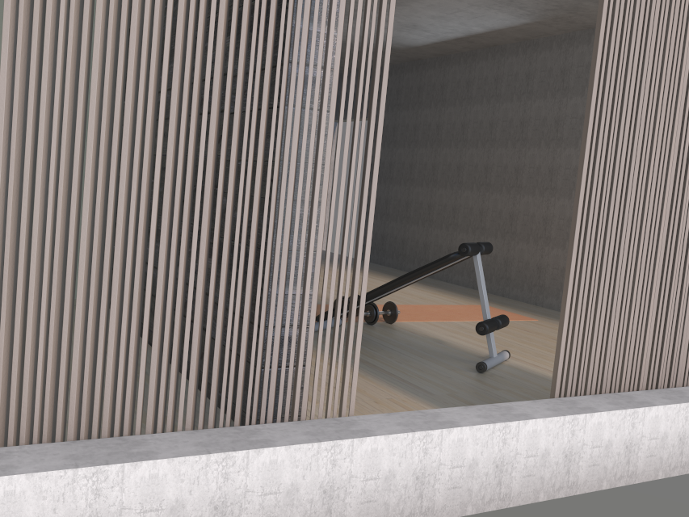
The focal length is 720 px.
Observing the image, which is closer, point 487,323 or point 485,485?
point 485,485

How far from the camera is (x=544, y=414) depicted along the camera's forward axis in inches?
101

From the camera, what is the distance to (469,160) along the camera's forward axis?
8.36 m

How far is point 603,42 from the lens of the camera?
9.00ft

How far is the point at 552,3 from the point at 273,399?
5.14m

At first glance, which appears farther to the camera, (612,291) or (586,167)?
(612,291)

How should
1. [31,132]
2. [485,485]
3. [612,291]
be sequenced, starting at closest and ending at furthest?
[31,132]
[485,485]
[612,291]

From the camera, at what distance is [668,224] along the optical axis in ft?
10.1

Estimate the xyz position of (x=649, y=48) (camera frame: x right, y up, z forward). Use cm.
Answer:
(123, 84, 285)

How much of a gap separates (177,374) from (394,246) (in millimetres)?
7669

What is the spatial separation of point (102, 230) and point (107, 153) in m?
0.20

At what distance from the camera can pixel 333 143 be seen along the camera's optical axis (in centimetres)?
1158

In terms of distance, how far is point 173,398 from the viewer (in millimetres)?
2063

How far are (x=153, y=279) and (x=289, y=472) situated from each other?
7.59 ft

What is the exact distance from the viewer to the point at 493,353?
438 centimetres

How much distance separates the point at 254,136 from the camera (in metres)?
2.07

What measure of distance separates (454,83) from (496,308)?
319 centimetres

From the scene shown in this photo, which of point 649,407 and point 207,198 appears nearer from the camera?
point 207,198

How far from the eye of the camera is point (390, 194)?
9.79 meters

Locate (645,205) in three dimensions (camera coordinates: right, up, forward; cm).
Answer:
(126, 22, 296)

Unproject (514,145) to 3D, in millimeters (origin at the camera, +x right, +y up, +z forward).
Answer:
(1844, 1228, 7704)

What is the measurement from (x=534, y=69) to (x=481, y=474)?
596 cm

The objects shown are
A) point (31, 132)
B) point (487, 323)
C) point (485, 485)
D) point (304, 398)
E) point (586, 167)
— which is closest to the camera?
point (31, 132)
